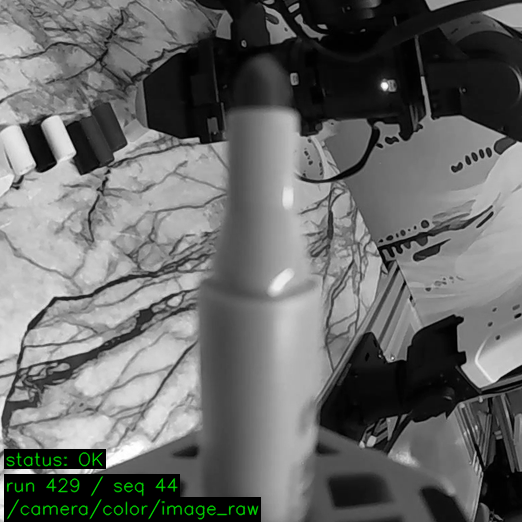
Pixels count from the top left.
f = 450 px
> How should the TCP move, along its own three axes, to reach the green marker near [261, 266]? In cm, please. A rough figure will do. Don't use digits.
Right: zero centimetres, up: six centimetres, back: two centimetres.
